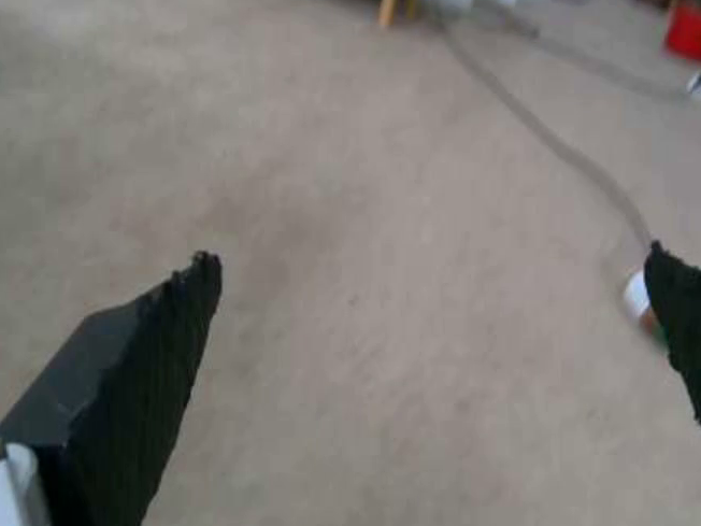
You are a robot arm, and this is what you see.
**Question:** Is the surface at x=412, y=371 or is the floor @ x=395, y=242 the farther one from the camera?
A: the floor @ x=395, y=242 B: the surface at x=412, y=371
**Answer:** A: the floor @ x=395, y=242

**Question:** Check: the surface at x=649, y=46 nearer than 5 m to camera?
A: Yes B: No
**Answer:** A: Yes

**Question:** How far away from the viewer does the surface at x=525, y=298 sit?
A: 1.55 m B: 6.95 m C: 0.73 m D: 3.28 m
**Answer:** C: 0.73 m

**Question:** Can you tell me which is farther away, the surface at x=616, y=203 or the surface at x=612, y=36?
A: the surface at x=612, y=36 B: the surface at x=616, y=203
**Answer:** A: the surface at x=612, y=36

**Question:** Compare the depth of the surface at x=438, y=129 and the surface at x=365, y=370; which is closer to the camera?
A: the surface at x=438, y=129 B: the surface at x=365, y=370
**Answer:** B: the surface at x=365, y=370

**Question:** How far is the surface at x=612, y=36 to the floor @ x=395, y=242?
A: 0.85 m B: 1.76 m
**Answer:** B: 1.76 m

